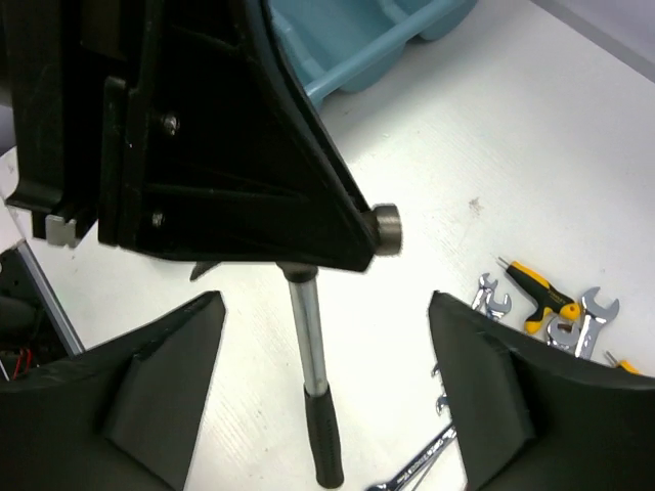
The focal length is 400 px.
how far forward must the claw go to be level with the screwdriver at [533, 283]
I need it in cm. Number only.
14.9
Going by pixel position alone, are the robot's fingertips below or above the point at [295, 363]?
above
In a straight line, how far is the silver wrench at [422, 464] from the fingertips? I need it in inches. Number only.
11.9
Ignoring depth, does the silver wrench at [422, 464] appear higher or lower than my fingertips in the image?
lower
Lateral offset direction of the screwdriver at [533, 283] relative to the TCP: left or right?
right
